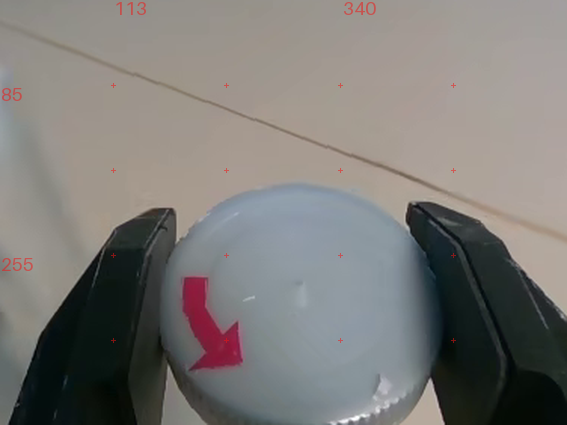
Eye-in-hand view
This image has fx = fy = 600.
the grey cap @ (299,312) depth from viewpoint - 9.8 cm
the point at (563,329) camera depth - 8.6 cm
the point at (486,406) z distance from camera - 8.7 cm
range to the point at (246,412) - 9.3 cm
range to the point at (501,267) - 9.8 cm
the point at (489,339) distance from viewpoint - 8.7 cm
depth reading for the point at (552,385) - 7.9 cm
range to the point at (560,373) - 8.0 cm
